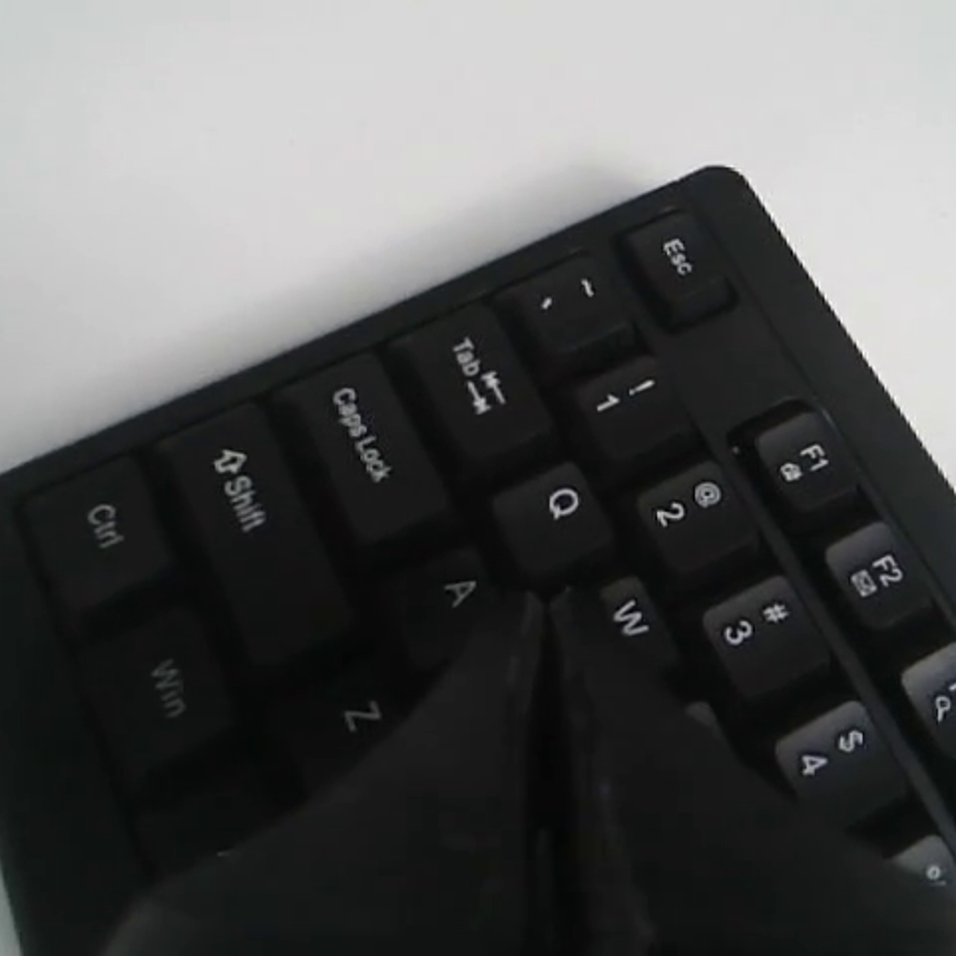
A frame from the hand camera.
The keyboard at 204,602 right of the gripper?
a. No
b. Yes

a. No

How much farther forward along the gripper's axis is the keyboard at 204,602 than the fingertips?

20 mm

